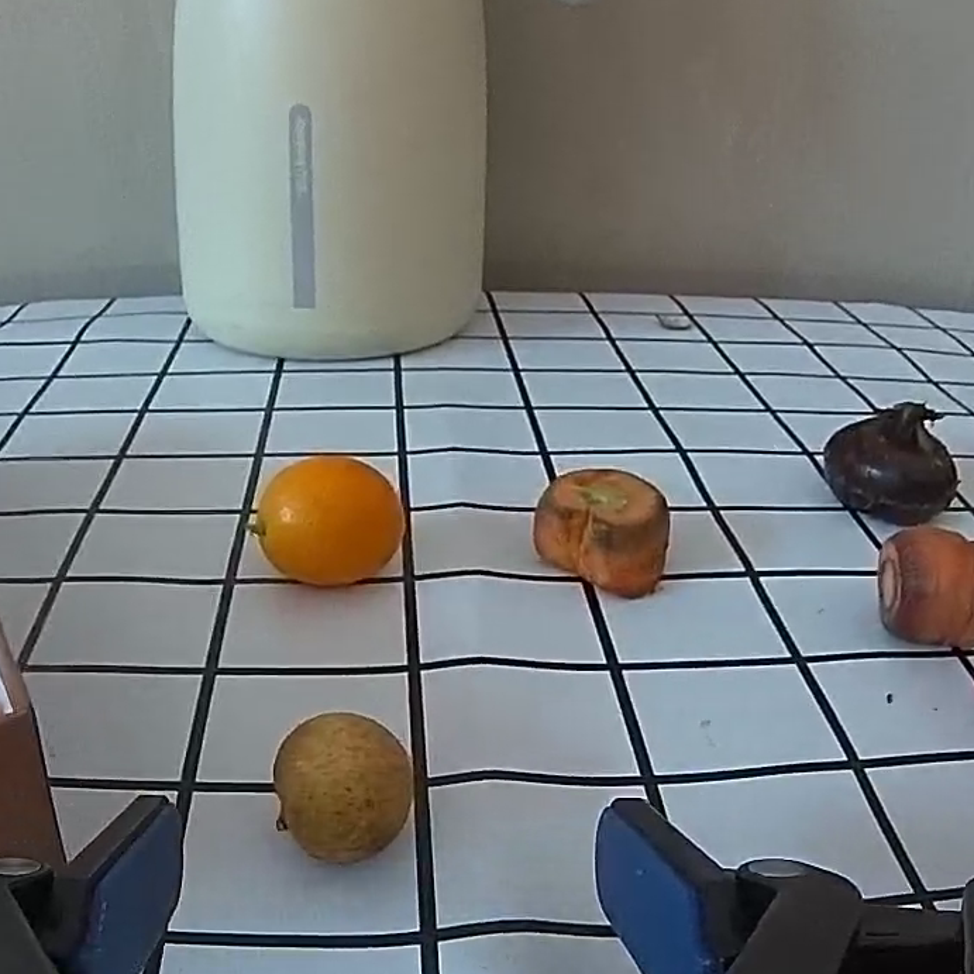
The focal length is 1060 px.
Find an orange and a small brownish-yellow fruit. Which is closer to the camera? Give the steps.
Orange: pixel (331, 516), depth ≈ 26.4 cm
Small brownish-yellow fruit: pixel (338, 771), depth ≈ 18.3 cm
Depths: 18.3 < 26.4
Closer: small brownish-yellow fruit
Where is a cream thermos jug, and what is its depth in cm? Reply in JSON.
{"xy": [331, 7], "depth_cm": 36.0}
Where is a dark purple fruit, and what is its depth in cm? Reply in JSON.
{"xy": [887, 465], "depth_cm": 30.2}
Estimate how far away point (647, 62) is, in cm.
49.0
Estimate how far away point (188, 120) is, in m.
0.402
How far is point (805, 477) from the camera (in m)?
0.340
